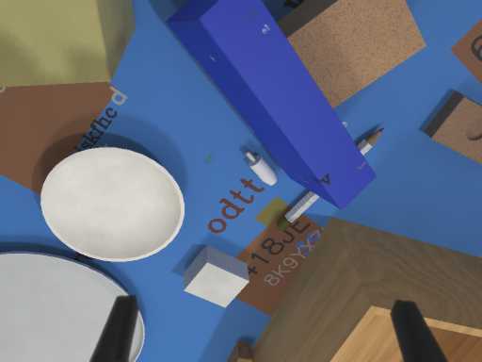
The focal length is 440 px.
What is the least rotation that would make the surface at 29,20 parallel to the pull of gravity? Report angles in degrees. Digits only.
90
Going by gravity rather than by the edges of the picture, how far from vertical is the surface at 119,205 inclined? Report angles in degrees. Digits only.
90
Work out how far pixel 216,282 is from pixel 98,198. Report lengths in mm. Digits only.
123
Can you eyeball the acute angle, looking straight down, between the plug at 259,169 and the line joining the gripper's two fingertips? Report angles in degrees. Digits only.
51
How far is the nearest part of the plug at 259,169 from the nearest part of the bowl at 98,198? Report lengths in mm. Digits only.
55
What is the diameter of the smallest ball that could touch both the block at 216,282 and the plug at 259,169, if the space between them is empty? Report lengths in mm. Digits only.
83
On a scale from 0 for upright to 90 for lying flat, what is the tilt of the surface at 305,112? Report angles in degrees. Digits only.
69
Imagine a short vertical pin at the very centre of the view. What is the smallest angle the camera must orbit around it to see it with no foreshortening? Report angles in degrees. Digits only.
58
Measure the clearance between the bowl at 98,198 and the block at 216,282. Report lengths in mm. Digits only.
36
